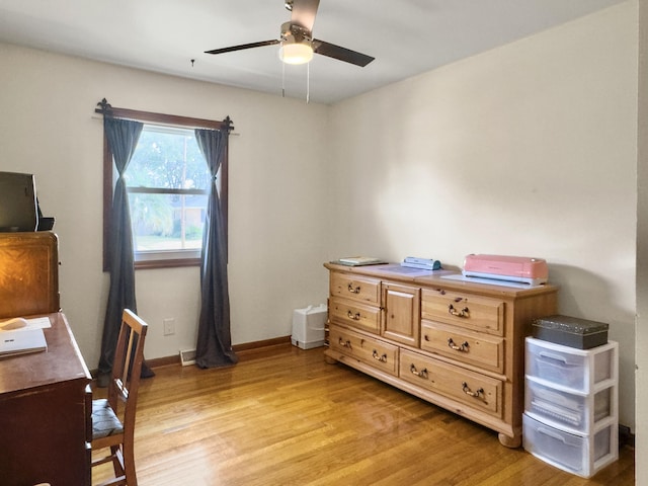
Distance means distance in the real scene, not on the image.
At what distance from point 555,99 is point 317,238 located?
258 centimetres

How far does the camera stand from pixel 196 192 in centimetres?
386

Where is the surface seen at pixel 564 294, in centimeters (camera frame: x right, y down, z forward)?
(150, 32, 268)

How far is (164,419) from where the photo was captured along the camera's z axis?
2.75 metres

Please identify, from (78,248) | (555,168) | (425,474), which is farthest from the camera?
(78,248)

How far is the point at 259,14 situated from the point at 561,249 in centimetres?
233

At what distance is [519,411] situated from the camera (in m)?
2.47

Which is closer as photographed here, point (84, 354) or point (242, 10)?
point (242, 10)

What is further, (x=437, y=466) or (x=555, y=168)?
(x=555, y=168)

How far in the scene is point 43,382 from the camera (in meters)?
1.21

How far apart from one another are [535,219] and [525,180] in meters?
0.27

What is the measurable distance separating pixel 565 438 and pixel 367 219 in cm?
246

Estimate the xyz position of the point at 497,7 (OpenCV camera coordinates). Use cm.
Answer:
(97, -132, 241)

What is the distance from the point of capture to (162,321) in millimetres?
3713

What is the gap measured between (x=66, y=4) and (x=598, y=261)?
3.39 m

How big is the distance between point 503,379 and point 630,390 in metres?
0.70

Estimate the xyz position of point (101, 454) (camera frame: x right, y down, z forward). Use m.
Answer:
(-1.21, 1.15, 2.34)

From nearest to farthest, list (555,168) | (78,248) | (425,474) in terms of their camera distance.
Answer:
(425,474) → (555,168) → (78,248)

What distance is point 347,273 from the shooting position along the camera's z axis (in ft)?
11.9

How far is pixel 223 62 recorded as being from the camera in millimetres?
3311

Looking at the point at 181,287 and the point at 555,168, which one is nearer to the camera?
the point at 555,168

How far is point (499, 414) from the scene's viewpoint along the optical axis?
2.48 m

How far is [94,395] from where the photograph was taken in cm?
310
